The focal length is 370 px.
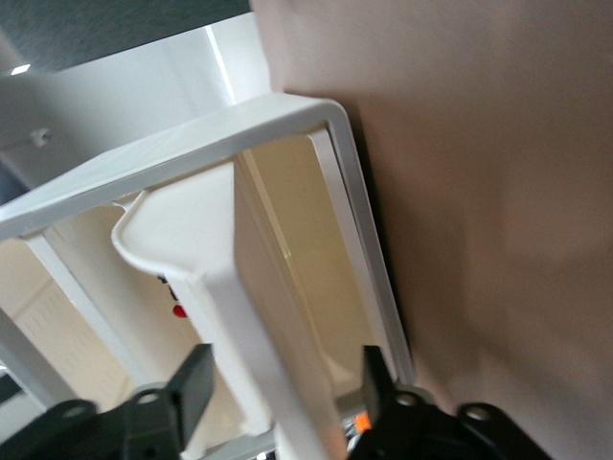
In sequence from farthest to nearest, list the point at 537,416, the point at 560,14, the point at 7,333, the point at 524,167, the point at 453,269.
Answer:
the point at 7,333, the point at 453,269, the point at 537,416, the point at 524,167, the point at 560,14

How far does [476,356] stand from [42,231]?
0.893ft

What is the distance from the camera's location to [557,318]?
115 mm

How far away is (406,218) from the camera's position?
220 mm

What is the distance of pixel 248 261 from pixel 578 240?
119 millimetres

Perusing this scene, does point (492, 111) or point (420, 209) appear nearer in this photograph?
point (492, 111)

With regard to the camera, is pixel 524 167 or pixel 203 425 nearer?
pixel 524 167

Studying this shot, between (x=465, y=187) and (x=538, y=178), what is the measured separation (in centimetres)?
4.0

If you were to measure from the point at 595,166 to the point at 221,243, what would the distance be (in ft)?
0.41

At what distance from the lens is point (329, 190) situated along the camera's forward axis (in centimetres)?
27.1

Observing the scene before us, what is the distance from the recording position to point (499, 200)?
0.12 m

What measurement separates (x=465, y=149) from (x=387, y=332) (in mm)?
222

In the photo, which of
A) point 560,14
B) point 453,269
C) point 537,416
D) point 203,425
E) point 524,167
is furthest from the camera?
point 203,425

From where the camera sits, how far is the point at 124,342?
0.28m

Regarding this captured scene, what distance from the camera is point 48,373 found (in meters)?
0.29

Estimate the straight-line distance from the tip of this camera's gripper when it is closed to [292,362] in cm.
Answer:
1.5

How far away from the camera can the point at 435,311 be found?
0.745ft

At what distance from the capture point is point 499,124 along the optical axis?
111mm

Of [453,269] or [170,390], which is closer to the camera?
[170,390]

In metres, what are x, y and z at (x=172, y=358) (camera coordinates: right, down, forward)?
(-0.127, 0.116, 0.344)

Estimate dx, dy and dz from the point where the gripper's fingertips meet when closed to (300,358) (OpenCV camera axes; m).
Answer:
(0.005, 0.007, 0.040)

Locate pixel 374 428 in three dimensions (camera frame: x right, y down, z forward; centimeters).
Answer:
(1.7, 4.9, 9.4)

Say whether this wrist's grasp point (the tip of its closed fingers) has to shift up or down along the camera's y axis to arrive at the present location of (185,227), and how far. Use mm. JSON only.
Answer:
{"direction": "up", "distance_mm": 65}

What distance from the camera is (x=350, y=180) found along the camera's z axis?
0.26 metres

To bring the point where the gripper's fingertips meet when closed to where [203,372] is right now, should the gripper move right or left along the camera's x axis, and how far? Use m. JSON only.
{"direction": "left", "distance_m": 0.032}

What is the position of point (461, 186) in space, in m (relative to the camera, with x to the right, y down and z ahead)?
(0.060, -0.019, 0.146)

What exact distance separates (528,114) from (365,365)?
0.10 m
